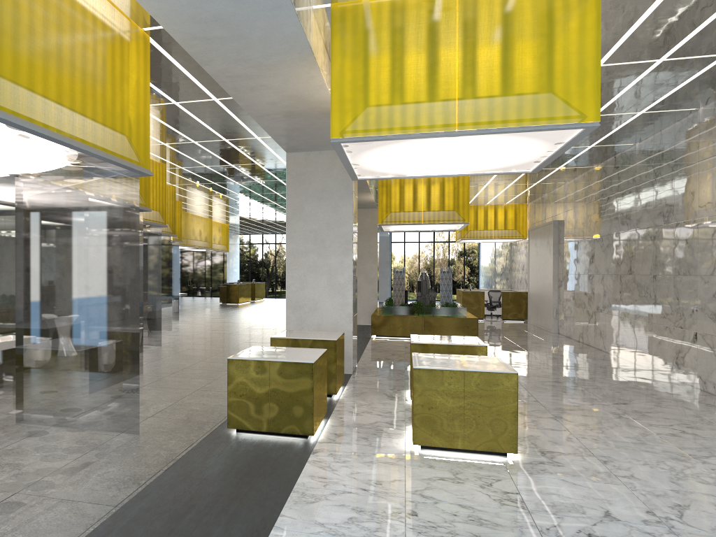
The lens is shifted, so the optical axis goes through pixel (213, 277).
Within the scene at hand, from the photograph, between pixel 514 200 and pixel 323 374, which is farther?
pixel 514 200

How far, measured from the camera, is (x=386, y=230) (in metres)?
24.4

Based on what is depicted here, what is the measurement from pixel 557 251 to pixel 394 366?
1312 centimetres

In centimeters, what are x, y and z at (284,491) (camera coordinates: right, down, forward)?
(78, 237, 660)

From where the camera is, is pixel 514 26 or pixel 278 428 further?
pixel 278 428

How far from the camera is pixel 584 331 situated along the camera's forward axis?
20.5 m

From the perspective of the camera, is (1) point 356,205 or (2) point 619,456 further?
(1) point 356,205

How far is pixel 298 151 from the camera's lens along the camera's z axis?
14493mm

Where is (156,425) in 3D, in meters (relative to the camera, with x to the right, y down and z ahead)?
(-0.89, 2.33, 9.41)

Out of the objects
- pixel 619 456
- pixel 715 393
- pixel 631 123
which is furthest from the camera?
pixel 631 123

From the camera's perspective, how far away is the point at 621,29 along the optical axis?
849 centimetres

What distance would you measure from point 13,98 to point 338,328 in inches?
406

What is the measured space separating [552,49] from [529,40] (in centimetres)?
27

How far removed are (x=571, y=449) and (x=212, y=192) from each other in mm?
19622

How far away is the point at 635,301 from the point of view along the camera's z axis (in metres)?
16.0

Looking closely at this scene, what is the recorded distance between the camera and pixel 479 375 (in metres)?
7.81

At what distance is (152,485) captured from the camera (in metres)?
6.78

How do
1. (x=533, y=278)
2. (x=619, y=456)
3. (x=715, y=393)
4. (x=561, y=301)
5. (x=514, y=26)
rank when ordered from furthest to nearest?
(x=533, y=278)
(x=561, y=301)
(x=715, y=393)
(x=619, y=456)
(x=514, y=26)

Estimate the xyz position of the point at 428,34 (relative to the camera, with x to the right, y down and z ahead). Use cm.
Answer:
(268, -302, 741)

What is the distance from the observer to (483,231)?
30517mm

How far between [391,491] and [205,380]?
7.00 m

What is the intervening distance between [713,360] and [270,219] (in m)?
29.0

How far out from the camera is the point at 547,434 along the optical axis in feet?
29.5
